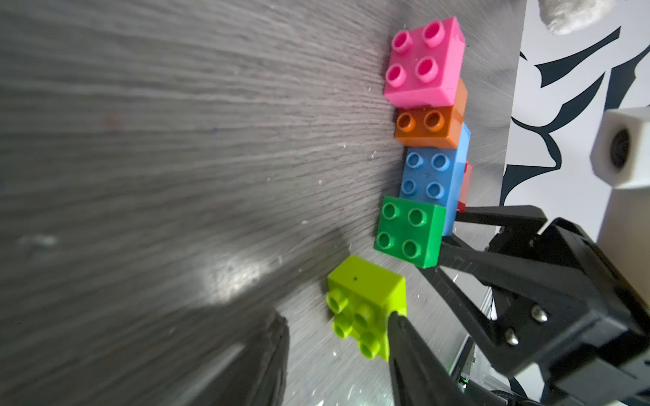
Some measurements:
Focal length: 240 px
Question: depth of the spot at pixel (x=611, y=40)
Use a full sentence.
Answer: In this image, the depth of the spot at pixel (x=611, y=40) is roughly 14.6 inches.

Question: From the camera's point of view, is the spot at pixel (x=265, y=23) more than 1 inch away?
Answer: yep

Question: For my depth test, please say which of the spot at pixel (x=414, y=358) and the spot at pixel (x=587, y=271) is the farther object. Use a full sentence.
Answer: Out of the spot at pixel (x=414, y=358) and the spot at pixel (x=587, y=271), the one further from the camera is the spot at pixel (x=587, y=271).

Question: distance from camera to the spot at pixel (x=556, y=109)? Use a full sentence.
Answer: The estimated depth of the spot at pixel (x=556, y=109) from the camera is 17.2 inches.

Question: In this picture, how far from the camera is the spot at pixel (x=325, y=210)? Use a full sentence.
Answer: As far as I can tell, the spot at pixel (x=325, y=210) is 4.1 inches from the camera.

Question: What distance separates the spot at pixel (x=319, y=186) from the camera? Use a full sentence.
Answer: The spot at pixel (x=319, y=186) lies at roughly 3.8 inches from the camera.

